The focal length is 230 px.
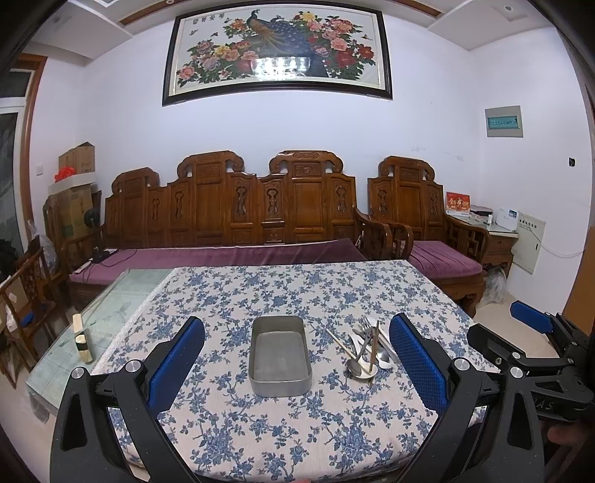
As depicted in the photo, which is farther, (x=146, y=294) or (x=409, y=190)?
(x=409, y=190)

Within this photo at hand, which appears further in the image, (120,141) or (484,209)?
(484,209)

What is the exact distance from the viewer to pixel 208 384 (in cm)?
39.9

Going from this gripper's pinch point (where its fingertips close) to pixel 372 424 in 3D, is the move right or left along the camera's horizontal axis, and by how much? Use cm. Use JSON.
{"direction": "right", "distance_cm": 13.5}

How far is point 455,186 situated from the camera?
1.597 meters

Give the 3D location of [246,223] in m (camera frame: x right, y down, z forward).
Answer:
(-0.354, -0.202, 1.558)

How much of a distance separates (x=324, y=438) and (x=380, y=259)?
3.138 feet

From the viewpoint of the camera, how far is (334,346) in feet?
1.708

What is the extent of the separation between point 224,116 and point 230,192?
1.944 feet

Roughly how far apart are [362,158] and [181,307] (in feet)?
4.981

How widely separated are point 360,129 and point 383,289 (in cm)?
127.9

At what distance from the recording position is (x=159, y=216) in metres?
1.513

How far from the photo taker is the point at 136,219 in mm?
1499

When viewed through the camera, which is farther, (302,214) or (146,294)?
(302,214)

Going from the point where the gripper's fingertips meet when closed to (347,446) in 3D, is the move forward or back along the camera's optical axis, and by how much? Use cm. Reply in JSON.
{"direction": "forward", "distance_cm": 14.4}

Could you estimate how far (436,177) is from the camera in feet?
5.186

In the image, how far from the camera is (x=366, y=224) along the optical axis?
1.325 m

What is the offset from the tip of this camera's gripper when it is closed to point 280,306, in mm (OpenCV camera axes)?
(-51, 129, 556)

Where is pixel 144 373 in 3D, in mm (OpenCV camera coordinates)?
(-58, 46, 63)

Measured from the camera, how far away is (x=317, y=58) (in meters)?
1.256

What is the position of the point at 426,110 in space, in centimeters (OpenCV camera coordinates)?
(107.9, -119.1, 141.1)

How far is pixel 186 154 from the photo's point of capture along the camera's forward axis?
4.816 ft

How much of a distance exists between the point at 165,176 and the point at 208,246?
0.682m

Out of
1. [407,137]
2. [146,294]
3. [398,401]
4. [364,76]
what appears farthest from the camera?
[407,137]

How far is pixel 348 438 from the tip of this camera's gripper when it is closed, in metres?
0.337

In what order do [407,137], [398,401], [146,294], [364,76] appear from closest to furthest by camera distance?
1. [398,401]
2. [146,294]
3. [364,76]
4. [407,137]

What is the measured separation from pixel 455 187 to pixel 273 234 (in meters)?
1.618
